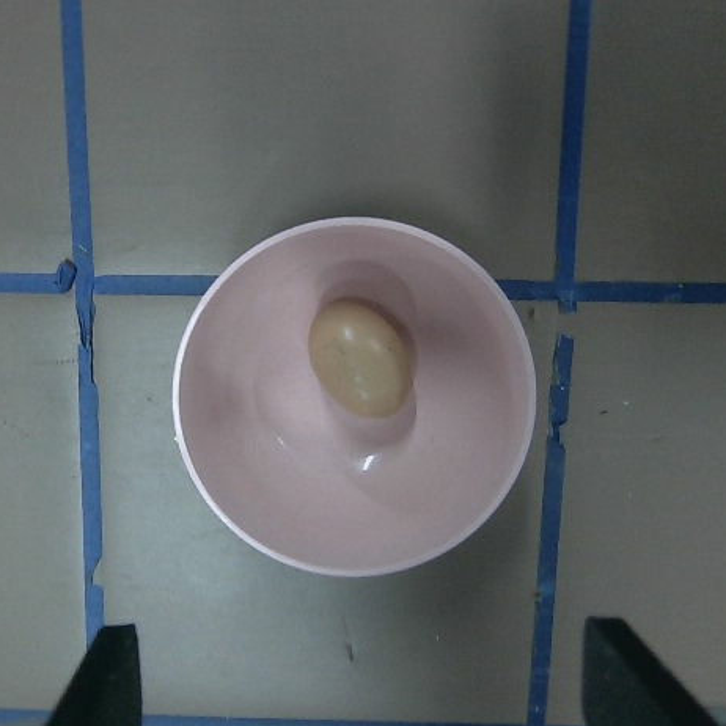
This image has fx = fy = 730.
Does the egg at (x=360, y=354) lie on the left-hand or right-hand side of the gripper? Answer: right
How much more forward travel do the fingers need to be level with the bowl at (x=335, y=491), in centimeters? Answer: 19.4
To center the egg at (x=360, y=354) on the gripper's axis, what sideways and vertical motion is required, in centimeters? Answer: right: 1.4, up: 5.1
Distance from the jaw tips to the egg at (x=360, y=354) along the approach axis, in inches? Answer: 6.6
